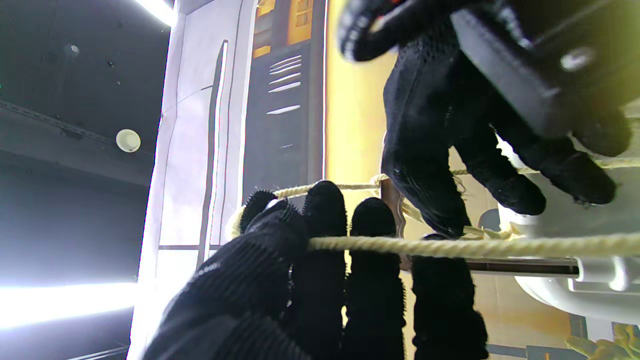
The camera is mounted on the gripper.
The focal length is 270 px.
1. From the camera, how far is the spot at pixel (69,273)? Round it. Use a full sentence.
The distance between the lens and the spot at pixel (69,273) is 60 in.
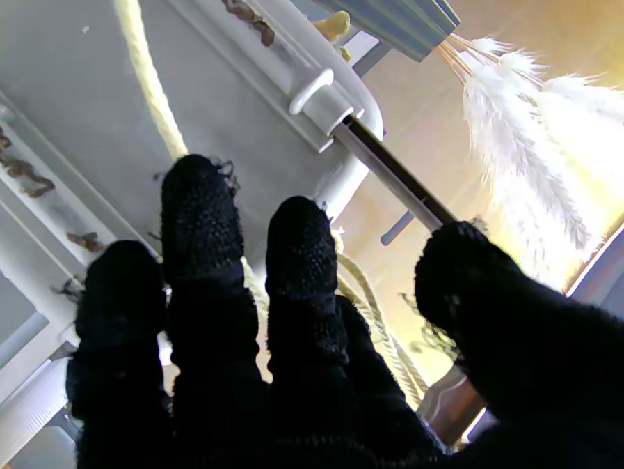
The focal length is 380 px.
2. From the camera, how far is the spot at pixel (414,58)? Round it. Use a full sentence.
The distance between the lens and the spot at pixel (414,58) is 17 in.
